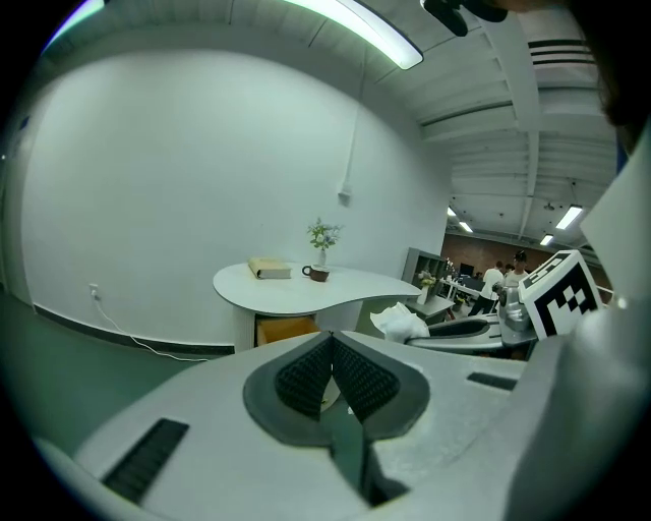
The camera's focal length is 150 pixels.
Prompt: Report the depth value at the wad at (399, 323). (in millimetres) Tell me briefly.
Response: About 154 mm from the camera.

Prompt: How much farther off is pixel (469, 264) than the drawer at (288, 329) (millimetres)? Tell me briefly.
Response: 3699 mm behind.

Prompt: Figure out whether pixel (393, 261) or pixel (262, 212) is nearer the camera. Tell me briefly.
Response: Closer: pixel (262, 212)

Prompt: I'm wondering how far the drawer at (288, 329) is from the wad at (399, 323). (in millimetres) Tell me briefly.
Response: Approximately 555 mm.

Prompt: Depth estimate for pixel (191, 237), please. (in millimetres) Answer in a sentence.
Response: Its depth is about 700 mm.

